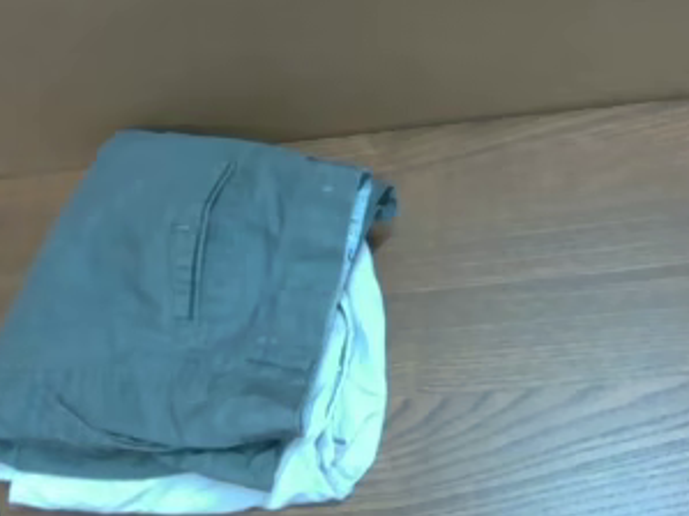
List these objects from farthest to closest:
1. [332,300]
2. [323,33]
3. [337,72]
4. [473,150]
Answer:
[473,150], [337,72], [323,33], [332,300]

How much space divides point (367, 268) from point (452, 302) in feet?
0.253

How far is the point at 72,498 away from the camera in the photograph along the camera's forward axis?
0.536m

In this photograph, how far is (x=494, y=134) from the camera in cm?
68.1

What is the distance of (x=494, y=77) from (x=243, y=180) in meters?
0.239

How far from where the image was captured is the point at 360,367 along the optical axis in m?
0.568

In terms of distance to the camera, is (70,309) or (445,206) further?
(445,206)

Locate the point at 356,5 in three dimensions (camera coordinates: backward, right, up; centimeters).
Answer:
(-56.1, 0.9, 18.9)

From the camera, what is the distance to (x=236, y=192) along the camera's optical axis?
55.2cm

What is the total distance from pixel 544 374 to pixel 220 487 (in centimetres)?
25.7

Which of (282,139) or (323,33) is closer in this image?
(323,33)

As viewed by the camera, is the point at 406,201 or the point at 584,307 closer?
the point at 584,307

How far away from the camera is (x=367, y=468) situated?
562 millimetres

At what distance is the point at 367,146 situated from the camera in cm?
69.7

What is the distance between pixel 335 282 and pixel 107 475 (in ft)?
0.692

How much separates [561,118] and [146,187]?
371 millimetres

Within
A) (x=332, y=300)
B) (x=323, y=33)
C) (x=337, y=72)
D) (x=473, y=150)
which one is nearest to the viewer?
(x=332, y=300)

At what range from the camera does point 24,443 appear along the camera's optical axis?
0.521 meters

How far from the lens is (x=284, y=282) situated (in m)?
0.532

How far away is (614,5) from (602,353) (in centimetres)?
26.7

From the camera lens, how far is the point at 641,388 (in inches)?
21.97

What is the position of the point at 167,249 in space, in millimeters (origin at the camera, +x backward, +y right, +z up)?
(-540, -127, 6)

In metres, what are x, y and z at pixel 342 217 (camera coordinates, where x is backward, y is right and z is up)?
(-0.529, -0.001, 0.028)
